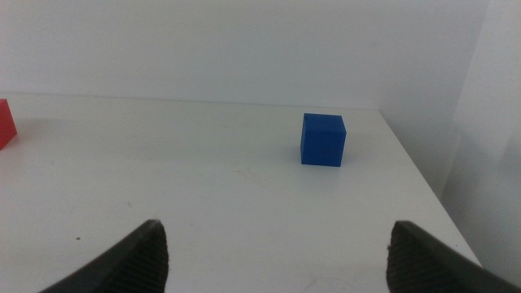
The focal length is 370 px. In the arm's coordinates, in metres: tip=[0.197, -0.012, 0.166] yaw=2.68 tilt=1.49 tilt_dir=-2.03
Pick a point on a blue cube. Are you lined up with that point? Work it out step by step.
Blue cube: pixel (323, 139)
Going straight down, the gripper lands: below the image
Offset right in the image ≈ 0.074 m
Offset up in the image ≈ 0.321 m
Image right, in the arm's axes = (cos(yaw), sin(yaw)) = (cos(2.68), sin(2.68)) = (-0.895, 0.445)
Image up, in the arm's axes = (-sin(yaw), cos(yaw)) = (-0.445, -0.895)
Move = offset right × image right + offset up × image up = 0.074 × (-0.895, 0.445) + 0.321 × (-0.445, -0.895) = (-0.209, -0.254) m
Target = tip + move = (0.197, -0.012) + (-0.209, -0.254) = (-0.012, -0.266) m
Distance to move = √((-0.209)² + (-0.254)²) = 0.329 m
Lined up (within 0.02 m)? 0.329 ≥ 0.02, so no
